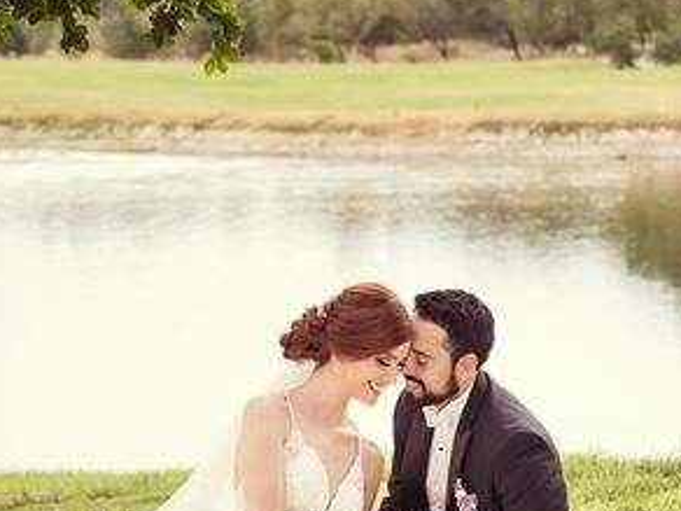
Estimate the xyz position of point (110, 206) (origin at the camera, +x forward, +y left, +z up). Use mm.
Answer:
(46897, 6042, 1283)

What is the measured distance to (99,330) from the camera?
30394 mm

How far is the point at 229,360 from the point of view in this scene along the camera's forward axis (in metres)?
26.9

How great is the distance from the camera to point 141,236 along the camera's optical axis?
136 ft

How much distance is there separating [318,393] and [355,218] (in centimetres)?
3544

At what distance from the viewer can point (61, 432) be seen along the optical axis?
74.3 ft

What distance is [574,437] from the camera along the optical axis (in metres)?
20.6

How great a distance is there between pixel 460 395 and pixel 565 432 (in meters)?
14.1

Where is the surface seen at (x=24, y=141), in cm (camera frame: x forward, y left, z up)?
(6960, 1231, 444)

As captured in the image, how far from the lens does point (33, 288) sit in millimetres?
35003

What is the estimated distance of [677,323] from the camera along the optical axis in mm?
29110

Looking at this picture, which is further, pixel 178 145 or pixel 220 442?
pixel 178 145

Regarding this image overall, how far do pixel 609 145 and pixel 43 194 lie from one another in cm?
1957

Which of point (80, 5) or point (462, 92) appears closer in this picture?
point (80, 5)

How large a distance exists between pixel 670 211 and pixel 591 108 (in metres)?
22.1

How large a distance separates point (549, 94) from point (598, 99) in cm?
331

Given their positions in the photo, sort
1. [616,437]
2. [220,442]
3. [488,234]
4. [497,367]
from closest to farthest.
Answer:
[220,442] < [616,437] < [497,367] < [488,234]

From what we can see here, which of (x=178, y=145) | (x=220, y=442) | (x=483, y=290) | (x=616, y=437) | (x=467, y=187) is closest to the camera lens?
(x=220, y=442)

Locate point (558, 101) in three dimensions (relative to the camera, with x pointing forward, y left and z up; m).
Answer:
(67.81, -8.30, 5.85)

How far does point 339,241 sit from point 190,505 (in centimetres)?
3166

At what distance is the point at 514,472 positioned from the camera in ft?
23.2

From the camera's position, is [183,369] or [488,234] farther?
[488,234]

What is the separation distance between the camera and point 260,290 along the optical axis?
33.6 meters
